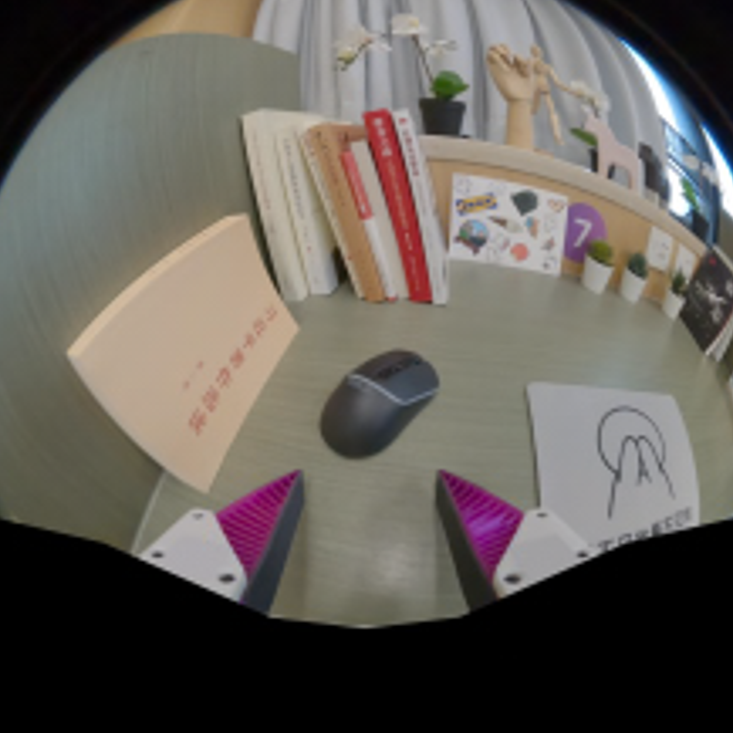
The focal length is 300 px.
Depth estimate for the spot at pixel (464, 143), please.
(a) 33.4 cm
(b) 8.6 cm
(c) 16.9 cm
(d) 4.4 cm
(a) 33.4 cm
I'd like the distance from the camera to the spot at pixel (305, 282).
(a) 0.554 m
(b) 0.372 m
(b) 0.372 m
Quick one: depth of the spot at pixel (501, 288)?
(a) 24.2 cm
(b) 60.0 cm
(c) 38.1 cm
(c) 38.1 cm
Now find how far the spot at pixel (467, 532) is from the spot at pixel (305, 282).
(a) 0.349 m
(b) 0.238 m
(a) 0.349 m
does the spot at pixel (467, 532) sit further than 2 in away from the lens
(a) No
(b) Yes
(b) Yes
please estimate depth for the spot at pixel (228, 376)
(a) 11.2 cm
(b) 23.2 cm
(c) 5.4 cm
(b) 23.2 cm
